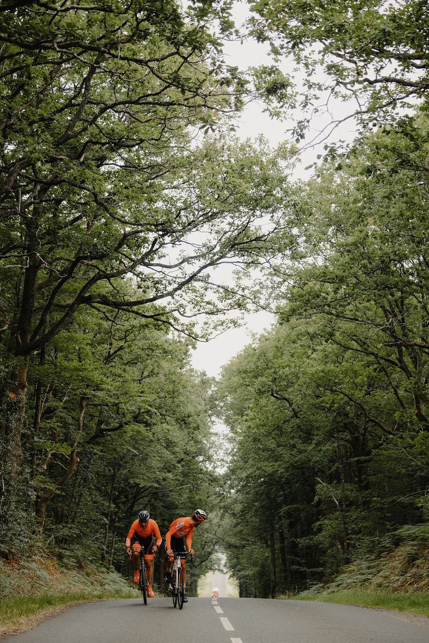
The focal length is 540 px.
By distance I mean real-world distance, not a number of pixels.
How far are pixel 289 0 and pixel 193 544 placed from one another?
1536 inches

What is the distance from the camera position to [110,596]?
52.5ft

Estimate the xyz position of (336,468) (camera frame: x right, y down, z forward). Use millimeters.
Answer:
(5965, 7219, 26465)

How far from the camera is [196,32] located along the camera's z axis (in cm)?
754

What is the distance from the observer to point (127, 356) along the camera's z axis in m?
21.9

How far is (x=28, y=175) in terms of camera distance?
11.6 meters

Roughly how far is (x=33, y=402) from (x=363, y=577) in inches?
496

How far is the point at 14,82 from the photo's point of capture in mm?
10363

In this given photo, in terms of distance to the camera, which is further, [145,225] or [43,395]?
[43,395]

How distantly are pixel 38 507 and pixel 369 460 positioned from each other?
1459 centimetres

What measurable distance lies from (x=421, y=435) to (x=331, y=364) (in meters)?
8.40

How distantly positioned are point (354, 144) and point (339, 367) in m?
11.1

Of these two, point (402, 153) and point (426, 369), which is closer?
point (402, 153)

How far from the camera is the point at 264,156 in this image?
15303 millimetres

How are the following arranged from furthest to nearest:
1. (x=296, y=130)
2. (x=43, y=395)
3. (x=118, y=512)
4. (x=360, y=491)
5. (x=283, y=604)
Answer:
(x=118, y=512), (x=360, y=491), (x=43, y=395), (x=283, y=604), (x=296, y=130)

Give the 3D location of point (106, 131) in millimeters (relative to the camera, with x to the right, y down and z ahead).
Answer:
(-2328, -4097, 11745)

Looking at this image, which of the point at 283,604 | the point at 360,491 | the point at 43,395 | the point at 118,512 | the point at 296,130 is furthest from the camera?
the point at 118,512

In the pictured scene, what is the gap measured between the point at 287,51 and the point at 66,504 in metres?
19.7

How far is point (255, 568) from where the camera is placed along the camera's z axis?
126 feet

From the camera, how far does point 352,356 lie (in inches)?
770

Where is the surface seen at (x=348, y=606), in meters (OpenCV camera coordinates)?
(3.04, 6.49, 12.27)

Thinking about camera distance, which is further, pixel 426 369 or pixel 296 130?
pixel 426 369

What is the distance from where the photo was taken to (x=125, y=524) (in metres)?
34.1
